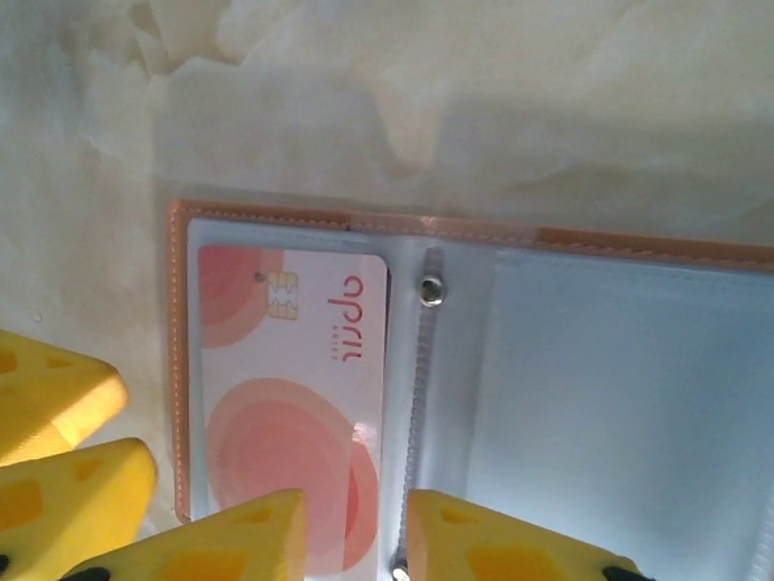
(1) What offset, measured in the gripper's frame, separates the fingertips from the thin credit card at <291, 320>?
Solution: left 1.6 cm, then up 1.8 cm, then forward 4.4 cm
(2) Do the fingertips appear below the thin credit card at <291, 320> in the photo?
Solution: yes
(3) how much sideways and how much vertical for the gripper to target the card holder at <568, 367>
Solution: right 4.1 cm, then up 2.0 cm
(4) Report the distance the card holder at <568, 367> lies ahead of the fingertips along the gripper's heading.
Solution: 1.8 cm
